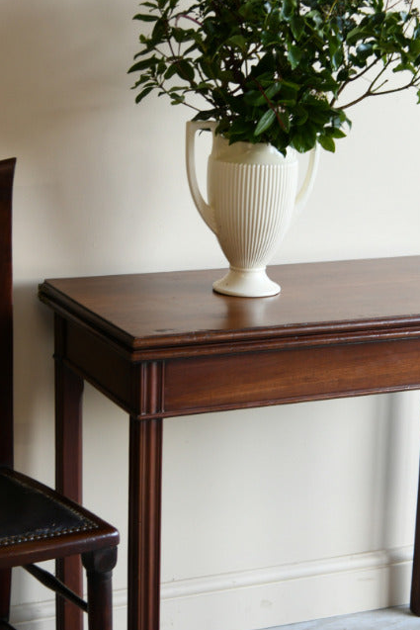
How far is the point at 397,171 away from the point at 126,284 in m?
0.72

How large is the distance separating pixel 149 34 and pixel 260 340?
722 millimetres

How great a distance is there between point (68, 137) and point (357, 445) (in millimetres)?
1002

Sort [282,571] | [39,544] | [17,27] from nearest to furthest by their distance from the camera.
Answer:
[39,544] → [17,27] → [282,571]

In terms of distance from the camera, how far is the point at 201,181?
2375 millimetres

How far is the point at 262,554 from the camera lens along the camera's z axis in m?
2.60

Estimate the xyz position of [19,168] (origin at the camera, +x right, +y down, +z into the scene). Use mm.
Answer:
(-381, -293, 2231)

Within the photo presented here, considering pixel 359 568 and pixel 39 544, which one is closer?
pixel 39 544

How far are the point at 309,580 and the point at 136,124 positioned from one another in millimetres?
1146

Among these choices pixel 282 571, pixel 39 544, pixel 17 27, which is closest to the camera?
pixel 39 544

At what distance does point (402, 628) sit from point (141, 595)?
0.89 metres

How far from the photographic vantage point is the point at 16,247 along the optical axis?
227 cm

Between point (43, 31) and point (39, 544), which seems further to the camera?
point (43, 31)

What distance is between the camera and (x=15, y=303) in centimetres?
229

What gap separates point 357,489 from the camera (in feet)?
8.75

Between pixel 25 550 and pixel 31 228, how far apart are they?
739mm

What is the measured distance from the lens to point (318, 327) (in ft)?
6.47

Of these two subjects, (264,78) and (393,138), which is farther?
(393,138)

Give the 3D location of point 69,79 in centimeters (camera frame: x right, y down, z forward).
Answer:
(-28, -47, 223)

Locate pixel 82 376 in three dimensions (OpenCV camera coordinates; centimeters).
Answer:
(-24, 12, 213)

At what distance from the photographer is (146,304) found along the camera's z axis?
6.80 feet

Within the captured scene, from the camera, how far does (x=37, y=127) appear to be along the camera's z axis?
2.23m

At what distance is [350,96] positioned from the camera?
2424mm
